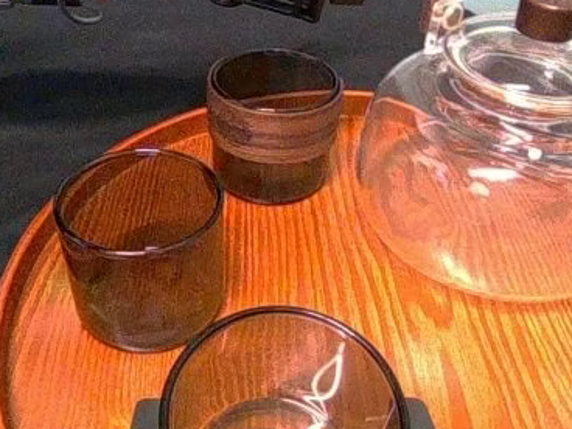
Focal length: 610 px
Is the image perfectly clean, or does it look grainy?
The image looks grainy, with visible noise in the dark background.
depth from camera for the teapot located at <504, 198>
Use mm.
around 256 mm
How far is pixel <212, 372> from me, looking through this camera? Use mm.
around 187 mm
Find the distance between pixel <153, 193> and the teapot located at <504, 198>. Use mm.
around 152 mm
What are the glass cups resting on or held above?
They are on or above a round wooden tray.
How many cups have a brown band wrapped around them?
One cup has a brown band around it.
